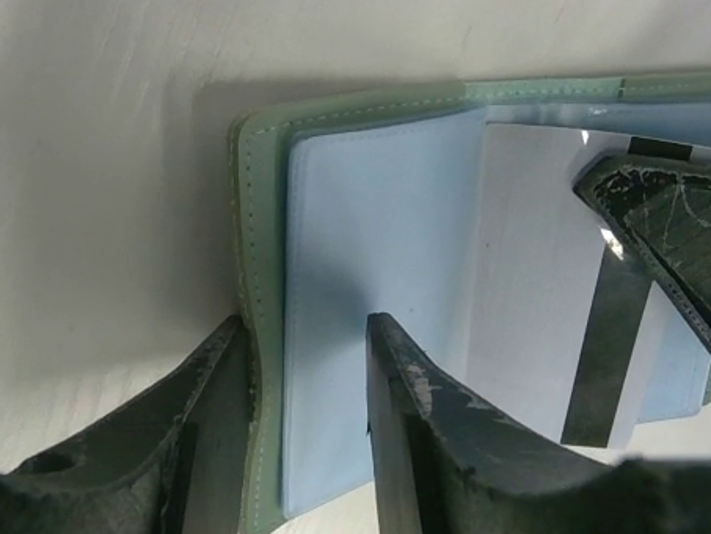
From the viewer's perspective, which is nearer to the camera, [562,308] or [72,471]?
[72,471]

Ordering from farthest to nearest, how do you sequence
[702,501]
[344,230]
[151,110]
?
[344,230] > [151,110] > [702,501]

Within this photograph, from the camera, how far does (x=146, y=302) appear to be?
0.14 metres

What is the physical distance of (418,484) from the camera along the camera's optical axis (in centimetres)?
7.6

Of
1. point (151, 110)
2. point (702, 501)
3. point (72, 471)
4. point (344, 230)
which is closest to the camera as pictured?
point (702, 501)

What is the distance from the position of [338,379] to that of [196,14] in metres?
0.09

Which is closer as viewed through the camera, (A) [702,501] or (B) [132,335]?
(A) [702,501]

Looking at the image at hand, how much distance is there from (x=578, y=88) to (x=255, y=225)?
0.09 metres

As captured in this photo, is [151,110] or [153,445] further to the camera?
[151,110]

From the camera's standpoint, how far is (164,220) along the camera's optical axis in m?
0.13

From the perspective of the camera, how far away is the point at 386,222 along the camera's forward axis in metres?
0.15

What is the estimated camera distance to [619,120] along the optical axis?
0.17 m

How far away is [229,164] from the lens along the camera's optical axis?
13.2cm

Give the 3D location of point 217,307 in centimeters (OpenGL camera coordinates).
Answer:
(-3.0, -0.9, -14.5)

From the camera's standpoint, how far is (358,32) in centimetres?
13.3

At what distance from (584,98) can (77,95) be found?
116 mm

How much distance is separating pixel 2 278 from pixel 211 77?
54 millimetres

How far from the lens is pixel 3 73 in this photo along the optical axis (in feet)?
0.35

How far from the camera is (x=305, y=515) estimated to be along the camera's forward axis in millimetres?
185

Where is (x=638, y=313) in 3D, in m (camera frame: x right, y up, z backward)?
(0.080, -0.013, -0.199)

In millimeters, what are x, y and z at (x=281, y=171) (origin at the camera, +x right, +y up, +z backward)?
(-15, 19, -132)

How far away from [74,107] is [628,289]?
0.499 feet

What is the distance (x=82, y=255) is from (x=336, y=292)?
5.3cm
